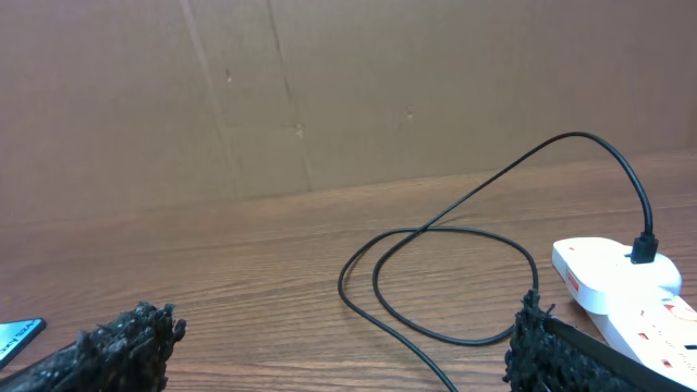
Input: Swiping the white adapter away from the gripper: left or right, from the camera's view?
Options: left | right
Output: right
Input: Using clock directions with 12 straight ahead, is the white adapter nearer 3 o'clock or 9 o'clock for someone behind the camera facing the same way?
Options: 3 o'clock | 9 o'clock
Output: 3 o'clock
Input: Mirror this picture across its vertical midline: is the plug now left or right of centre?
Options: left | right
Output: left
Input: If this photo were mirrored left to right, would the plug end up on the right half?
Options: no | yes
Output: no
